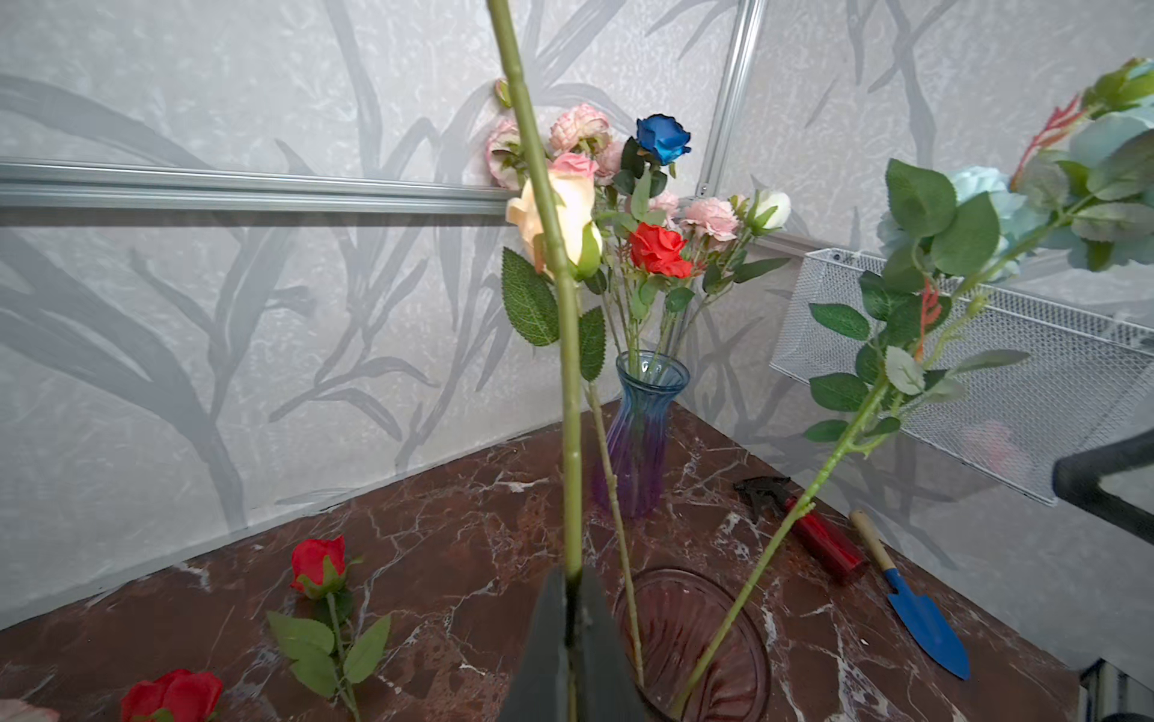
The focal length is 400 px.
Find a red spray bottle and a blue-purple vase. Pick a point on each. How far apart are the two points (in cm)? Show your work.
Red spray bottle: pixel (824, 537), depth ≈ 57.7 cm
Blue-purple vase: pixel (644, 425), depth ≈ 55.6 cm
Offset in the image plane ≈ 30.3 cm
Depth offset = 57.7 - 55.6 = 2.1 cm
Total distance = √(offset in the image plane² + depth offset²) = √(30.3² + 2.1²) = 30.4 cm
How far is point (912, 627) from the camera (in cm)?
51.1
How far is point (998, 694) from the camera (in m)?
0.459
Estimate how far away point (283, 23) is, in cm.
37.7
